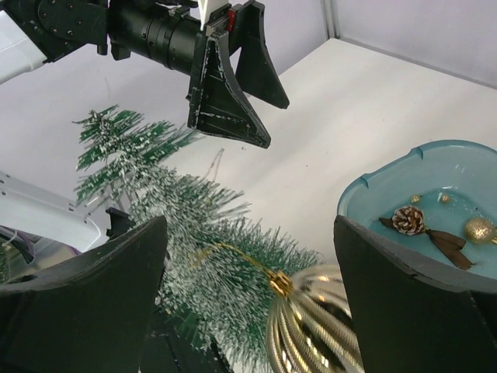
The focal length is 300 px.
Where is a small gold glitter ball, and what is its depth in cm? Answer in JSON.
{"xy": [478, 229], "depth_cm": 42.5}
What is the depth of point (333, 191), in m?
0.574
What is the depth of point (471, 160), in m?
0.450
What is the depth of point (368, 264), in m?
0.104
